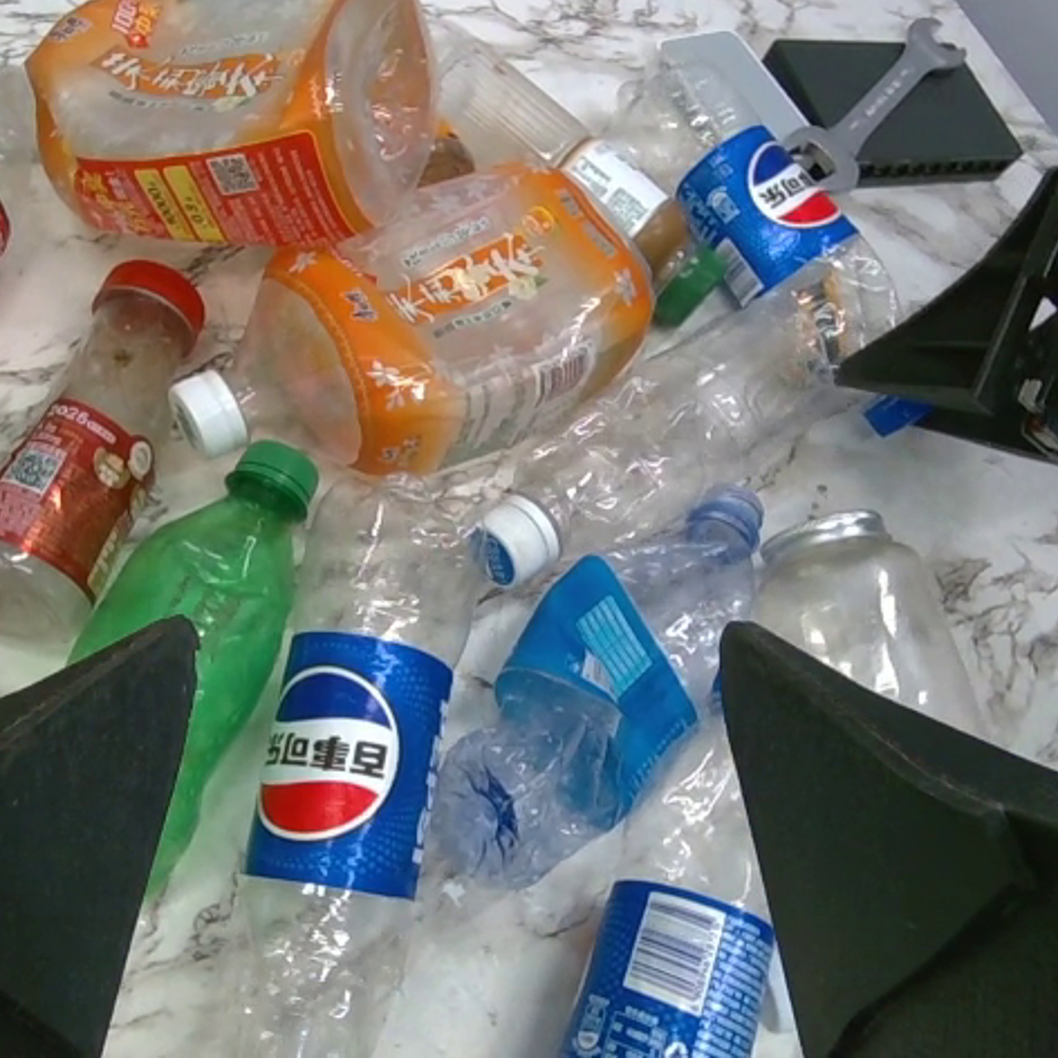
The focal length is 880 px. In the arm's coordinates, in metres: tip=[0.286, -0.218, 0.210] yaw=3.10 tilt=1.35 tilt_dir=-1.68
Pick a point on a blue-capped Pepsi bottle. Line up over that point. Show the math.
Blue-capped Pepsi bottle: at (391, 581)
Where the gripper would land: (344, 784)
Offset right in the picture ≈ 0.011 m
Offset up in the picture ≈ 0.069 m
Picture right, in the arm's axes = (cos(yaw), sin(yaw)) = (cos(3.10), sin(3.10)) = (-0.999, 0.042)
Picture up, in the arm's axes = (-sin(yaw), cos(yaw)) = (-0.042, -0.999)
Move = offset right × picture right + offset up × picture up = 0.011 × (-0.999, 0.042) + 0.069 × (-0.042, -0.999) = (-0.014, -0.068) m
Target = tip + move = (0.286, -0.218) + (-0.014, -0.068) = (0.272, -0.286) m
Length of the move = √((-0.014)² + (-0.068)²) = 0.069 m
Lined up already (within 0.02 m)? 0.069 ≥ 0.02, so no
